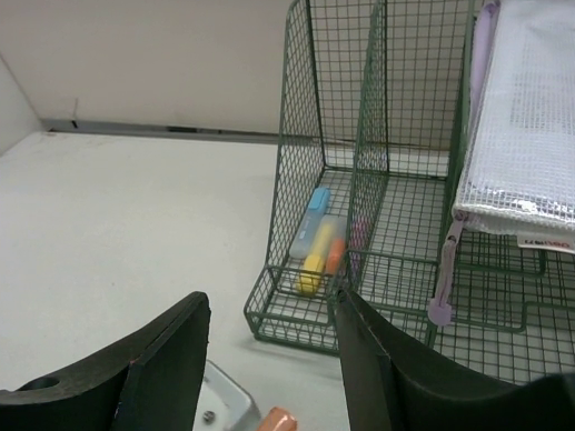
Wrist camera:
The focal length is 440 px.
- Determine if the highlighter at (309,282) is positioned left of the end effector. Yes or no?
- No.
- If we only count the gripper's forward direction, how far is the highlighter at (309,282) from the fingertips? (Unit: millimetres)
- I'd say 190 millimetres.
